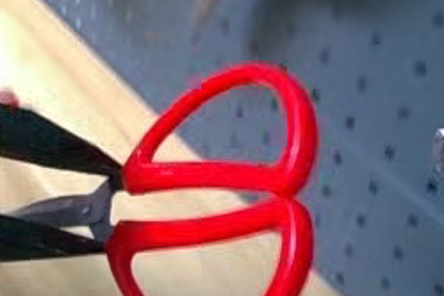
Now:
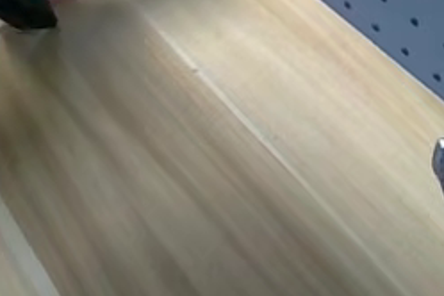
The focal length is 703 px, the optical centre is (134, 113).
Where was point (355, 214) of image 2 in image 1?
out of view
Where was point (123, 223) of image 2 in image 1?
out of view
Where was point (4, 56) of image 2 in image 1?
out of view
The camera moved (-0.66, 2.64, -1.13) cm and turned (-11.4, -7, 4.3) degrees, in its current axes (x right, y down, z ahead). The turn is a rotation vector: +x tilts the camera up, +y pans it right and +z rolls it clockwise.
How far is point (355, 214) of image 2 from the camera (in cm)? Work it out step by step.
In image 1: out of view, so can't triangulate
Depth by eye ≈ 35.2 cm
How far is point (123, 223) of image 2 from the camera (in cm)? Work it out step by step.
In image 1: out of view, so can't triangulate
Depth by eye ≈ 36.7 cm
